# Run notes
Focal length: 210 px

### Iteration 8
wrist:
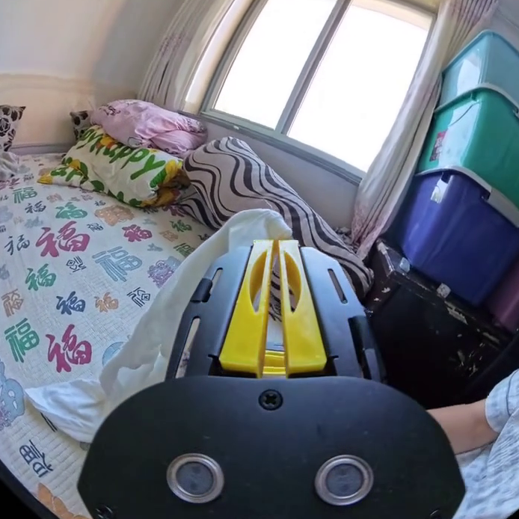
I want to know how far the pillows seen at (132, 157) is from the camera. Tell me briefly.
Estimated at 1.15 m.
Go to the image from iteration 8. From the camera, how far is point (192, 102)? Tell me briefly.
Roughly 1.66 m from the viewpoint.

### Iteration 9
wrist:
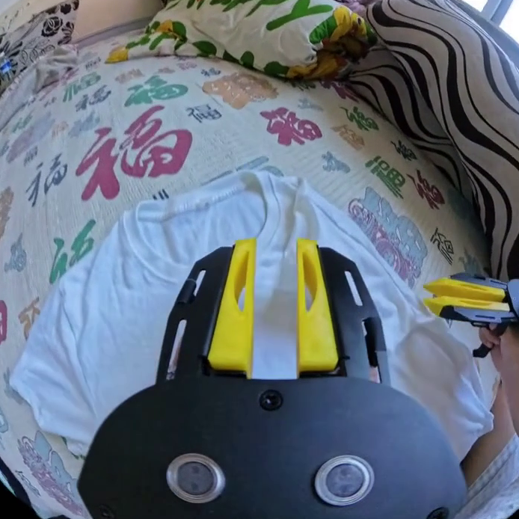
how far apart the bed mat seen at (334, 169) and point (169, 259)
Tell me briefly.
roughly 0.38 m
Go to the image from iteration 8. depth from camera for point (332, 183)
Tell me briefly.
1.31 m, roughly.
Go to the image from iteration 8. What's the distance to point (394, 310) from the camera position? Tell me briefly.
0.67 m, roughly.
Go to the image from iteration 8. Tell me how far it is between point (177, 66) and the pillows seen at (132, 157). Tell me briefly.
About 1.13 m.
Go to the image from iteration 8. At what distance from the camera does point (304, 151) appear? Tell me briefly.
1.39 m, roughly.
